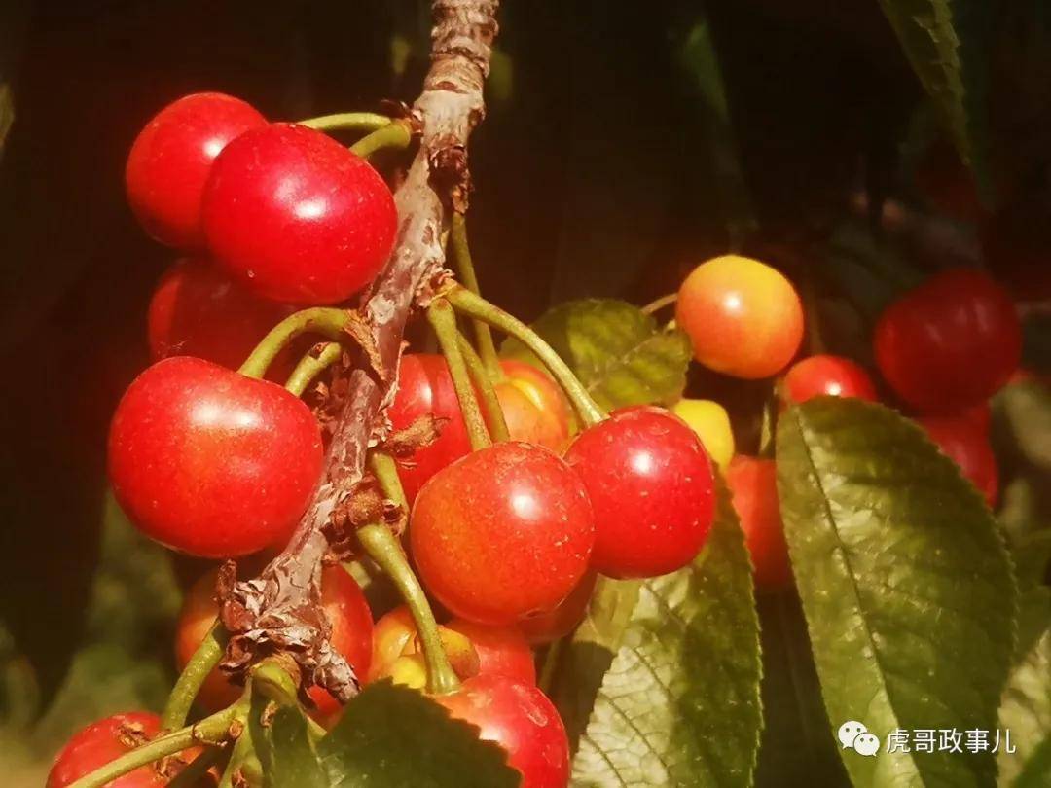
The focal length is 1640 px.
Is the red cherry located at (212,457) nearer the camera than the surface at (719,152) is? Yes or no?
Yes
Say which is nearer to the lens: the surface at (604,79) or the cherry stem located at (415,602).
Going with the cherry stem located at (415,602).
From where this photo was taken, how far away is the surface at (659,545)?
I'd estimate 18.8 cm.
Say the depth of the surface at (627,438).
It's about 19.0 cm away.
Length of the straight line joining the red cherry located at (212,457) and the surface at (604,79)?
The distance is about 10.8 cm.
